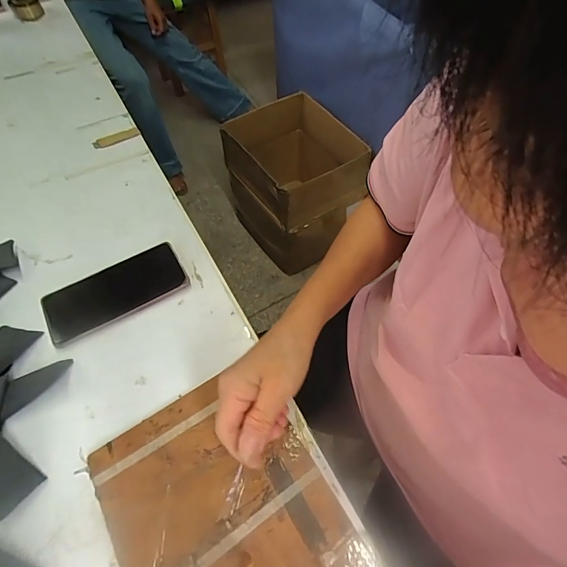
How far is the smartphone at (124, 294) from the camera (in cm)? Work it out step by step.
Edge pixels: (46, 324), (179, 261)
True size parallel to the image plane ≈ 18.2 cm
Size in pixels = √((179 − 46)² + (324 − 261)²) = 147 px
Focal length ≈ 360 px
Distance from the camera = focal length × true size ÷ size in pixels = 360 × 18.2 ÷ 147 = 44.6 cm
